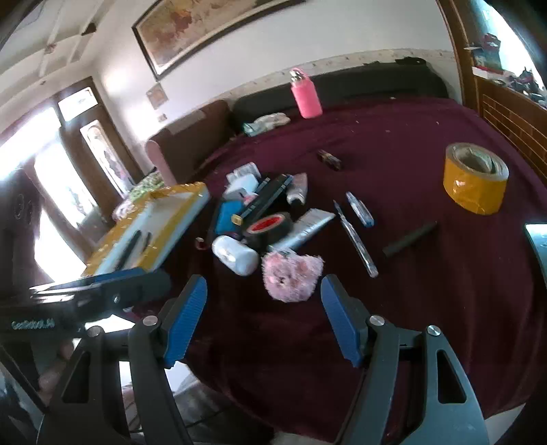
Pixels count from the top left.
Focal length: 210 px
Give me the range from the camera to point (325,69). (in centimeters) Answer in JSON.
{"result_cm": 133.6}
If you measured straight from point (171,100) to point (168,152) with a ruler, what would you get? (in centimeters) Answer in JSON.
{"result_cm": 122.5}
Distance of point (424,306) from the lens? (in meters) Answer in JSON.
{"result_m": 0.127}
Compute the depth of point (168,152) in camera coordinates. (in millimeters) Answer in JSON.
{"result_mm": 1338}
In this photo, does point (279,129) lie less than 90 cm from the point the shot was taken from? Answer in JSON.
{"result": true}
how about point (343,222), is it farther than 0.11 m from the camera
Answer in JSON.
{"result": true}
